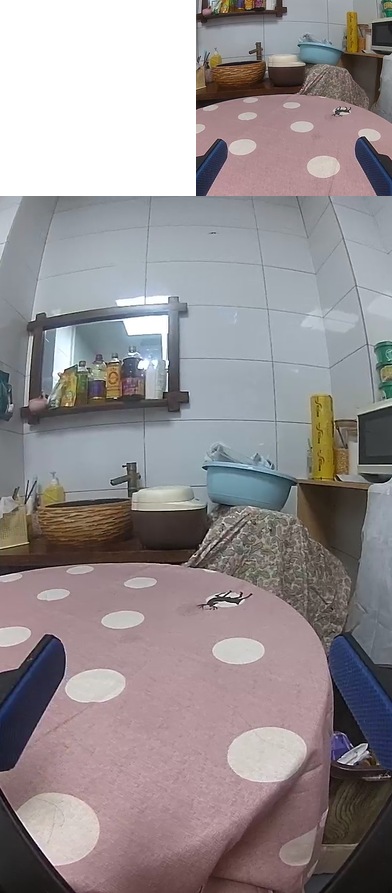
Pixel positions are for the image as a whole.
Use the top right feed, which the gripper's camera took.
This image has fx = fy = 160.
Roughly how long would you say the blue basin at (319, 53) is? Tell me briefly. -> 0.301m or so.
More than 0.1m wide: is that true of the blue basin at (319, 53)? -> yes
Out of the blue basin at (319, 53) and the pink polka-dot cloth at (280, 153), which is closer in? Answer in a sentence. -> The pink polka-dot cloth is closer to the camera.
